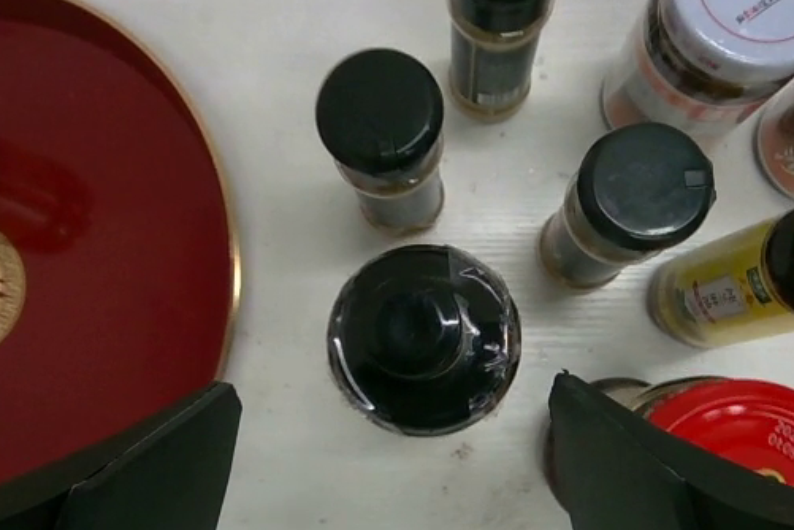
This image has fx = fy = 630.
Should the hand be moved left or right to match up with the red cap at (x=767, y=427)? right
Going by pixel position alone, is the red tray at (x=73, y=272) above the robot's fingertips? yes
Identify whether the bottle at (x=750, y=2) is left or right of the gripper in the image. right
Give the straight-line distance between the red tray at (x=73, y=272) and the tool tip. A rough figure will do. 9 inches
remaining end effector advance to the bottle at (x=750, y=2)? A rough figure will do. 5 inches
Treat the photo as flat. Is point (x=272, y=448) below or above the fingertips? below
